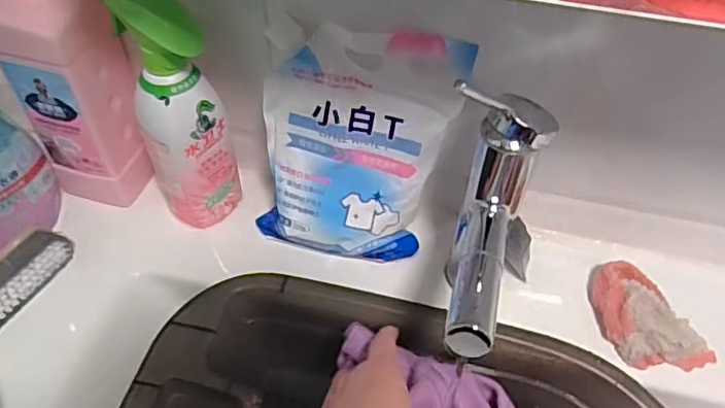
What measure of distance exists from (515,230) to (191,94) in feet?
0.946

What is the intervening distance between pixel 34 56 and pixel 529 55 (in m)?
0.376

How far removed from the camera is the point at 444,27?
443 mm

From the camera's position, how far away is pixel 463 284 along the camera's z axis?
1.269 feet

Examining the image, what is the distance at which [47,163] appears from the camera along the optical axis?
55.5cm

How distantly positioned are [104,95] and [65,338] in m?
0.224

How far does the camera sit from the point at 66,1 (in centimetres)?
45.7

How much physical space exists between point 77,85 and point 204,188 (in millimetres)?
135

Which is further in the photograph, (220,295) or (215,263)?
(215,263)

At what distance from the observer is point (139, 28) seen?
44.2cm

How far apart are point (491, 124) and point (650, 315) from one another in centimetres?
22.9

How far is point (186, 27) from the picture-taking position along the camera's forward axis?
0.429 metres

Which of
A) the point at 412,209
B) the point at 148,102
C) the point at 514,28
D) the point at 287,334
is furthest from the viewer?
the point at 287,334

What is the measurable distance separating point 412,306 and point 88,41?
34.8 centimetres

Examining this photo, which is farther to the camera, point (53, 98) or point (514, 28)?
point (53, 98)

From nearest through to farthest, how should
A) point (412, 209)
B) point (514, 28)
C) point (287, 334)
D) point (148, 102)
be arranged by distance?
point (514, 28) < point (148, 102) < point (412, 209) < point (287, 334)

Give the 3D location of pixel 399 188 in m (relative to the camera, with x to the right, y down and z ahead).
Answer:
(0.032, -0.014, 0.512)

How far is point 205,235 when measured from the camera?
63.5 centimetres

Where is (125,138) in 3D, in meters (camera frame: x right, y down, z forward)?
(-0.227, -0.062, 0.565)

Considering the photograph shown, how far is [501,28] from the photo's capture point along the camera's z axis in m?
0.432

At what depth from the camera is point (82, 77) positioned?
48.4 cm

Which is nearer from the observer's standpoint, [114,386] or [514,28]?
[514,28]

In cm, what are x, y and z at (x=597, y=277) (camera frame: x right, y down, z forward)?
(21.3, 6.7, 53.6)
